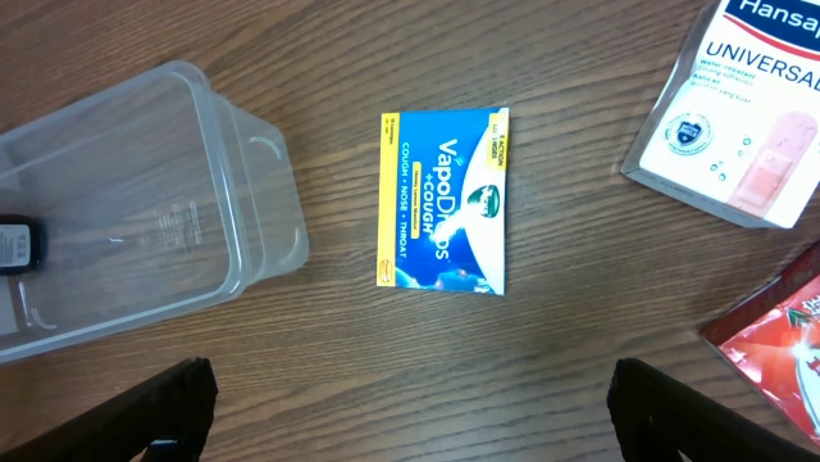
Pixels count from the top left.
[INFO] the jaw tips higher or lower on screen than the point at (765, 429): higher
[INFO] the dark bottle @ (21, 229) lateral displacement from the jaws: left by 33.8 cm
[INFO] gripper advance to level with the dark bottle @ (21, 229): 25.3 cm
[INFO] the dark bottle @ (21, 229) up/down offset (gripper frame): down by 7.8 cm
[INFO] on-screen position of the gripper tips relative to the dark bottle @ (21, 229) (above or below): below
